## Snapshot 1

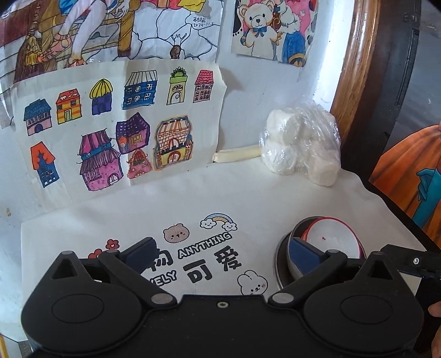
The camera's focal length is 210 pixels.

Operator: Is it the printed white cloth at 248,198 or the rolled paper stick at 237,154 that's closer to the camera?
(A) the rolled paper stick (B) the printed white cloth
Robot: B
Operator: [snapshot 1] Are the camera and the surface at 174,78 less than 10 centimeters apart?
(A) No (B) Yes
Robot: A
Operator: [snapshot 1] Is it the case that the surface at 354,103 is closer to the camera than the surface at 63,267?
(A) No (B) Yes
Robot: A
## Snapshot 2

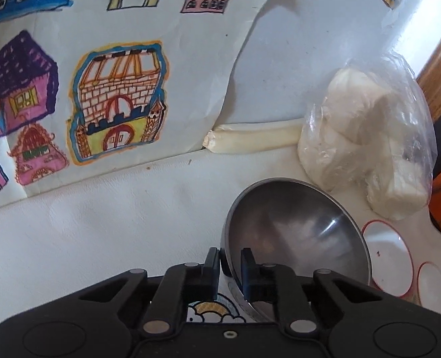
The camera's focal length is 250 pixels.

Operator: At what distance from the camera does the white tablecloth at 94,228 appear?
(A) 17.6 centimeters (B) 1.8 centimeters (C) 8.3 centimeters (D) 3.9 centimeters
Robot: A
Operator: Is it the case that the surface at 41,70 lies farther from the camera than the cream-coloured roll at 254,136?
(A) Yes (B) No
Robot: B
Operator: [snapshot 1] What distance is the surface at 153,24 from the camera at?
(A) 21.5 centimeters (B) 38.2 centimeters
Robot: A
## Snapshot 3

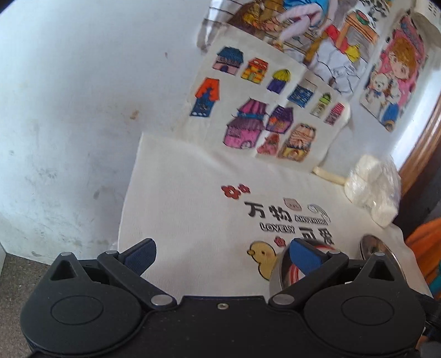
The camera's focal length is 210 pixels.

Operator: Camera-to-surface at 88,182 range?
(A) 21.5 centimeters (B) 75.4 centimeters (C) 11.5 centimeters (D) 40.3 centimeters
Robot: D
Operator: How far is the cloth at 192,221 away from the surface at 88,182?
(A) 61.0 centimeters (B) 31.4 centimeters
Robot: B
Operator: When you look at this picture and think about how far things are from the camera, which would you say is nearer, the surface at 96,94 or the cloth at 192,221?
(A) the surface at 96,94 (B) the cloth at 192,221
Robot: B
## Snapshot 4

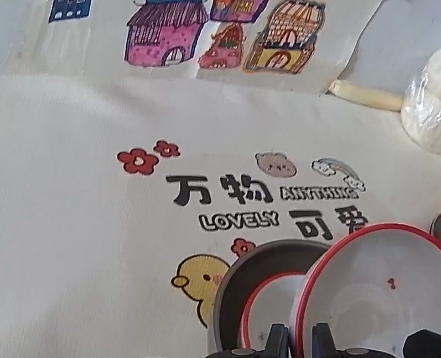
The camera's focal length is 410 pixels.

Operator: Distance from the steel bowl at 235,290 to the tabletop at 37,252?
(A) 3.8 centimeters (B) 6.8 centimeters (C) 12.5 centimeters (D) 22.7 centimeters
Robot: C
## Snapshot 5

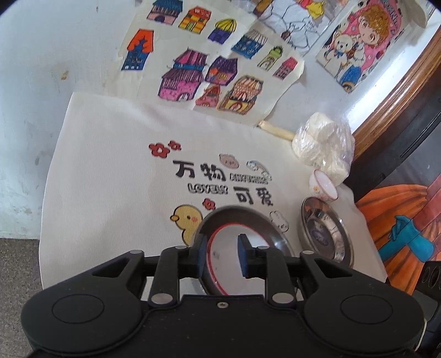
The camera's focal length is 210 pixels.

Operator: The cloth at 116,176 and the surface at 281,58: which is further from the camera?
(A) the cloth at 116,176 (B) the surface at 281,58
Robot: B
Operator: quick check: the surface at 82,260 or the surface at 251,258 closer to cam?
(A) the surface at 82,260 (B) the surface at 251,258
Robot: B
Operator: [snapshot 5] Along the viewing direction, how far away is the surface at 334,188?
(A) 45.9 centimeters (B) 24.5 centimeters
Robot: A
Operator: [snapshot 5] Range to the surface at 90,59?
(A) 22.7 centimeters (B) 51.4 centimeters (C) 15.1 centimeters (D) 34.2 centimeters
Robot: A
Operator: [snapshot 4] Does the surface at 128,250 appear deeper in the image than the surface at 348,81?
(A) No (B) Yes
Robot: A
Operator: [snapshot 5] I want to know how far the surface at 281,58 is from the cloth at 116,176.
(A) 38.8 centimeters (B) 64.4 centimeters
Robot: A
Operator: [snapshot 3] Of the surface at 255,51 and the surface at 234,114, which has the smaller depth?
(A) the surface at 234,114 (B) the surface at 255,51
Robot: B
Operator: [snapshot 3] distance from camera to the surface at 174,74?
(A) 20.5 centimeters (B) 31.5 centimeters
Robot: B
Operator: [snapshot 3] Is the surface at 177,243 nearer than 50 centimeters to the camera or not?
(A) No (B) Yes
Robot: B
